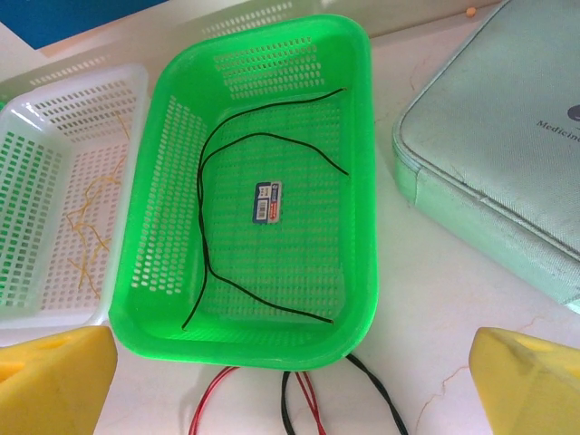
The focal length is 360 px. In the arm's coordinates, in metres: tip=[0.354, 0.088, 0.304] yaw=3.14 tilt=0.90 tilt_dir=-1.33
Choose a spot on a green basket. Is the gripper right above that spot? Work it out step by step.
Green basket: at (311, 262)
Spot straight below the gripper: (377, 359)
Offset right in the picture ≈ -0.064 m
Offset up in the picture ≈ 0.102 m
Picture right, in the arm's axes = (cos(yaw), sin(yaw)) = (cos(3.14), sin(3.14)) = (-1.000, 0.002)
Picture up, in the arm's axes = (-sin(yaw), cos(yaw)) = (-0.002, -1.000)
Move = offset right × picture right + offset up × picture up = -0.064 × (-1.000, 0.002) + 0.102 × (-0.002, -1.000) = (0.064, -0.102) m
Target = tip + move = (0.354, 0.088) + (0.064, -0.102) = (0.418, -0.014) m
Length of the move = √(0.064² + (-0.102)²) = 0.120 m
Lined up (within 0.02 m)? 0.120 ≥ 0.02, so no
